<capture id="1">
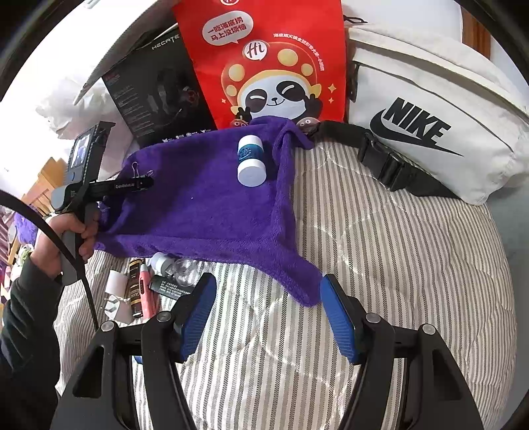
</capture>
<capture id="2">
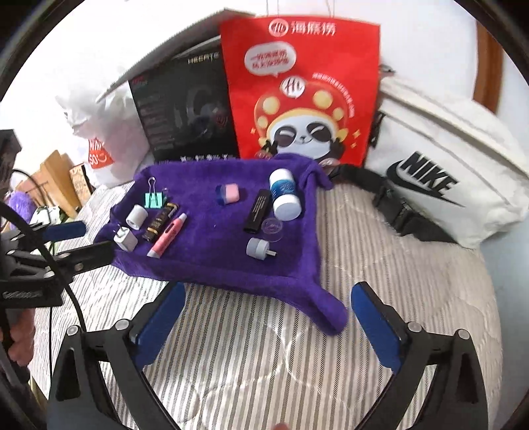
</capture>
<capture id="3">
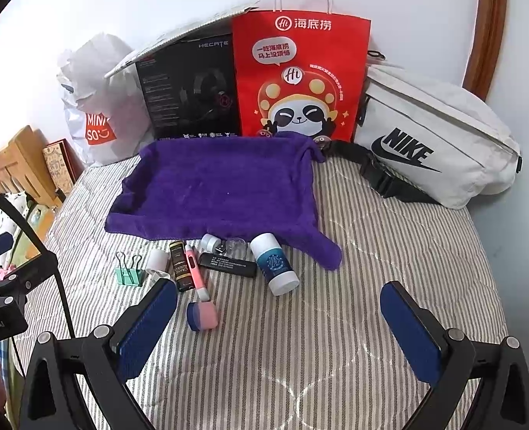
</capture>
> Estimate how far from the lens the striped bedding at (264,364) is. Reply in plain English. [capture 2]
In camera coordinates, the striped bedding at (264,364) has a depth of 167 mm.
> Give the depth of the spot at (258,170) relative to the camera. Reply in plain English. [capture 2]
The spot at (258,170) has a depth from the camera of 325 mm.
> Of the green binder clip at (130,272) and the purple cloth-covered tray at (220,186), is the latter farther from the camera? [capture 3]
Yep.
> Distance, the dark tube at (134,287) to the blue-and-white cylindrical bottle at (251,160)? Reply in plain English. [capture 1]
The Euclidean distance from the dark tube at (134,287) to the blue-and-white cylindrical bottle at (251,160) measures 216 mm.
